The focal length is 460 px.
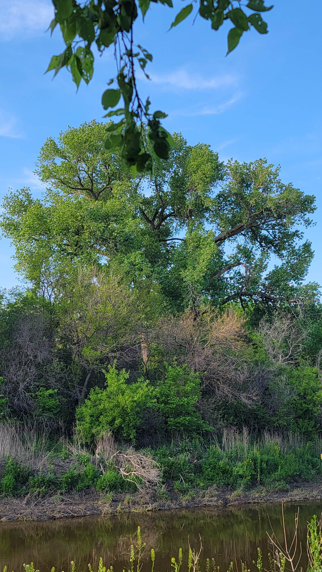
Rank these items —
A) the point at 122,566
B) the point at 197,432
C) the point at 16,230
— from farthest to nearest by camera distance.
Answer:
the point at 16,230 > the point at 197,432 > the point at 122,566

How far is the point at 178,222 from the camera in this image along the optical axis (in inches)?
1005

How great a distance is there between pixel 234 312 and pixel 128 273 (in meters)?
5.01

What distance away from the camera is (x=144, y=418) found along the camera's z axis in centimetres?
1495

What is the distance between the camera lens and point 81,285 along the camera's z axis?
53.0ft

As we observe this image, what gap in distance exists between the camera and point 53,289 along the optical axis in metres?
16.7

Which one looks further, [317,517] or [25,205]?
[25,205]

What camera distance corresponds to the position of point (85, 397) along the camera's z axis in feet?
52.2

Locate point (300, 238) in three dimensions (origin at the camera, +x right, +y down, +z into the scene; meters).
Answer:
(7.58, -2.56, 24.70)

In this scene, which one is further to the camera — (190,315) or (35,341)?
(190,315)

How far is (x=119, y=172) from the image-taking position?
2528 cm

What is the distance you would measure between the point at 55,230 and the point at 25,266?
7.59ft

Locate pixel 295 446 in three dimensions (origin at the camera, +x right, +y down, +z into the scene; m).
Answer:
(5.20, 6.20, 17.64)

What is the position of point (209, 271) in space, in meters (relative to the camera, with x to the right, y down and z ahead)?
(2.30, -0.70, 21.48)

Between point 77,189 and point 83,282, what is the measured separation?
36.8 feet

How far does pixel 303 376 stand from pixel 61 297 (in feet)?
36.7

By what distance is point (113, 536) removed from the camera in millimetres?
9461

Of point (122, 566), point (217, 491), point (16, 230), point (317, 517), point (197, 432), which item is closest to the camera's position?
point (122, 566)

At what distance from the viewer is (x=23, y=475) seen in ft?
38.3

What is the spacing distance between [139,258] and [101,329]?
5.26 meters

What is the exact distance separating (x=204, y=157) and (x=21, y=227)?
395 inches

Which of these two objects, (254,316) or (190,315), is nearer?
(190,315)

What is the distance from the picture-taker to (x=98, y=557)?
27.0ft
